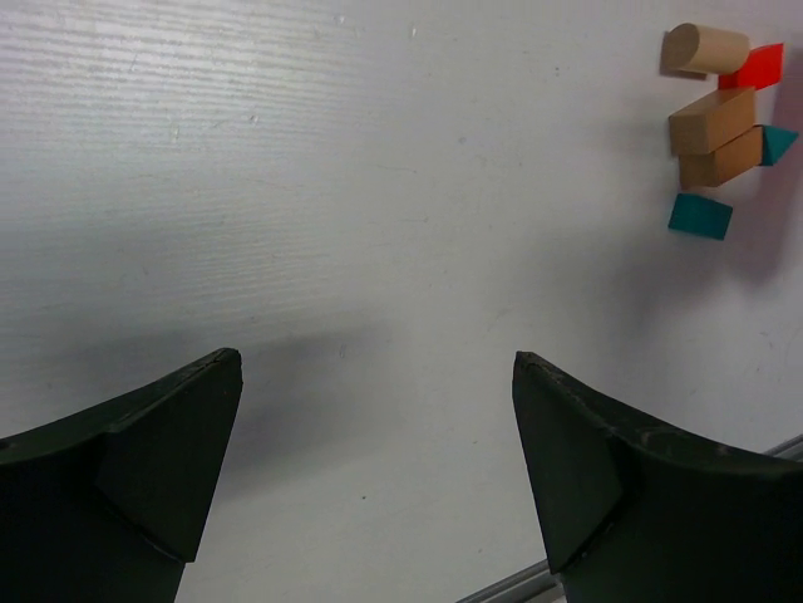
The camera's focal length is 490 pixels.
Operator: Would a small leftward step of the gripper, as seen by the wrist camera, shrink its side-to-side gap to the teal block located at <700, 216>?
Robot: No
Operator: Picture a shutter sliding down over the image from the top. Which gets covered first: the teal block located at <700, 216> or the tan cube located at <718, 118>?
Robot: The tan cube
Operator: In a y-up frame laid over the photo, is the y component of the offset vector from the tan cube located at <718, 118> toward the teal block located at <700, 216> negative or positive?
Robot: Negative
